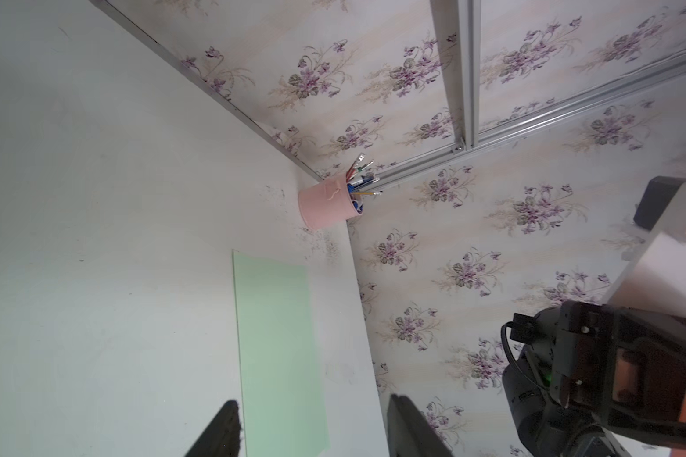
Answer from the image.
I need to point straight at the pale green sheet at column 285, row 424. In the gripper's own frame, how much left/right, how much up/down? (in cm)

Left 5.0 centimetres / down 32.1 centimetres

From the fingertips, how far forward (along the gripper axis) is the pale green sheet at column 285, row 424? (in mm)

207 millimetres

